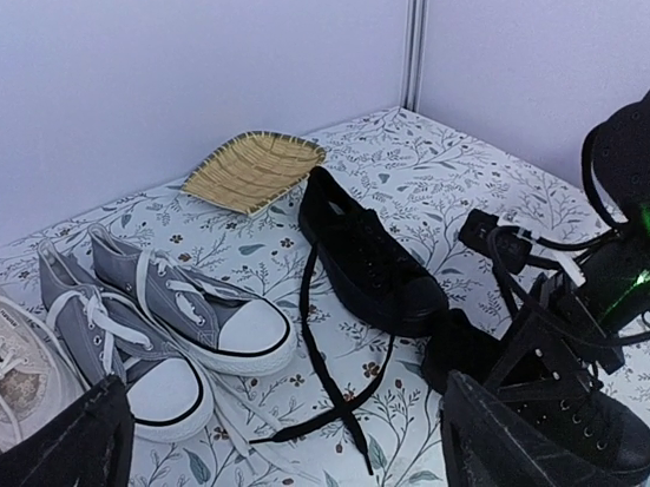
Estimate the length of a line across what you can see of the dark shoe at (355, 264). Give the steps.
Actual size ≈ 8.3 cm
Edge pixels: (333, 285), (389, 234)
Apparent size = √((389 − 333)² + (285 − 234)²) = 76 px
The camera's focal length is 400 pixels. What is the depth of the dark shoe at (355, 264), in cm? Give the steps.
Distance from the camera = focal length × actual size ÷ apparent size = 400 × 8.3 ÷ 76 = 43.7 cm
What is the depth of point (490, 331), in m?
0.365
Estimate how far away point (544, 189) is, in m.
0.590
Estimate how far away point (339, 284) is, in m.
0.413
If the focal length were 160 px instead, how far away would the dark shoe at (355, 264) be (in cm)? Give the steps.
Distance from the camera = focal length × actual size ÷ apparent size = 160 × 8.3 ÷ 76 = 17.5 cm
